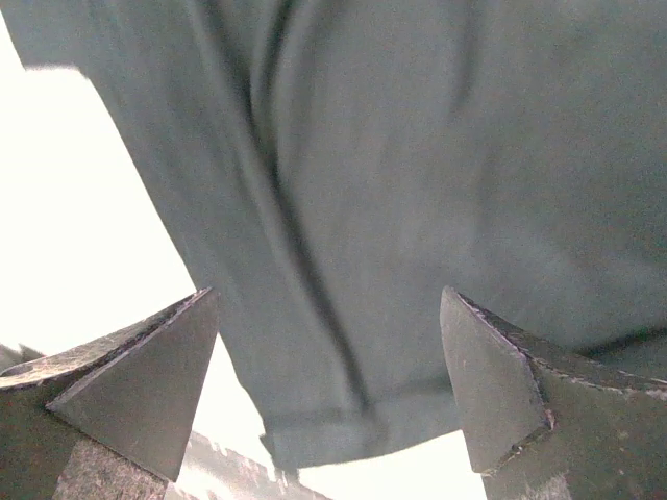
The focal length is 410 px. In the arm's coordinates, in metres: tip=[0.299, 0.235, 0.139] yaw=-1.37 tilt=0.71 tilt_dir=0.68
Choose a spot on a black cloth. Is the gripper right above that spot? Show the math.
Black cloth: at (346, 158)
Where the gripper would land: (410, 230)
Gap right in the image ≈ -0.043 m
Gap up in the image ≈ 0.044 m
Image right, in the arm's axes = (cos(yaw), sin(yaw)) = (cos(-1.37), sin(-1.37)) = (0.199, -0.980)
Image up, in the arm's axes = (-sin(yaw), cos(yaw)) = (0.980, 0.199)
Move = gap right × image right + gap up × image up = -0.043 × (0.199, -0.980) + 0.044 × (0.980, 0.199) = (0.035, 0.051) m
Goal = tip + move = (0.299, 0.235) + (0.035, 0.051) = (0.334, 0.286) m
Length of the move = √(0.035² + 0.051²) = 0.062 m
Lined up (within 0.02 m)? 0.062 ≥ 0.02, so no
